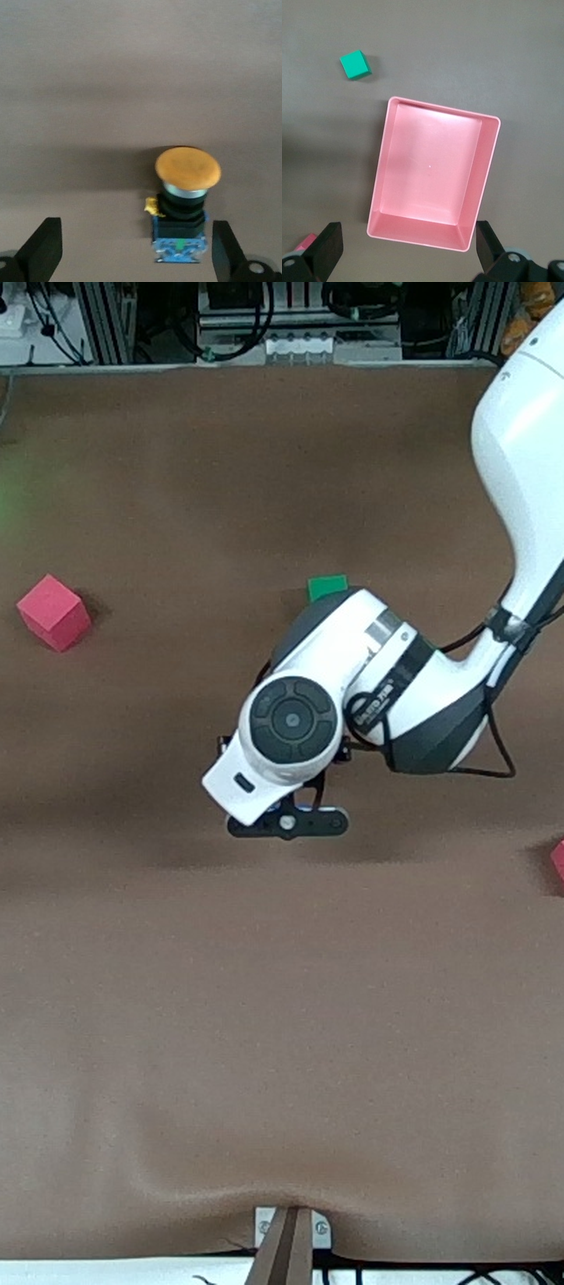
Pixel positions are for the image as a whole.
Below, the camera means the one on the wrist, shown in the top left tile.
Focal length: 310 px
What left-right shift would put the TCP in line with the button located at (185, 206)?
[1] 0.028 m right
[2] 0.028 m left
1
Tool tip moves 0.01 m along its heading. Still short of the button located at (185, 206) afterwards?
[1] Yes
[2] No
1
